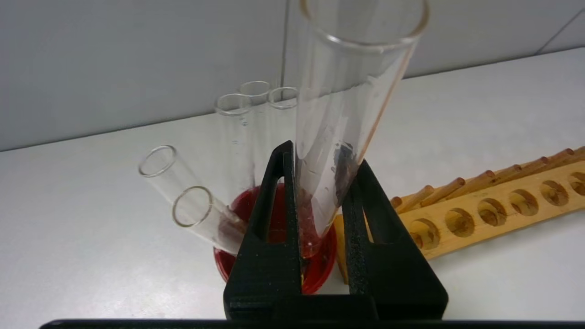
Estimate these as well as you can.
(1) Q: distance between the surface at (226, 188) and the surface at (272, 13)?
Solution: 6.8 in.
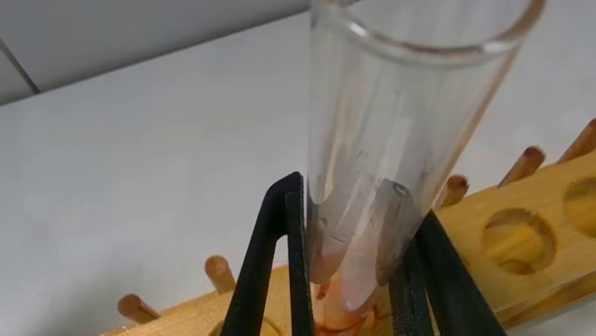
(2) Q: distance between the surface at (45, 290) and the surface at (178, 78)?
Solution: 5.4 in.
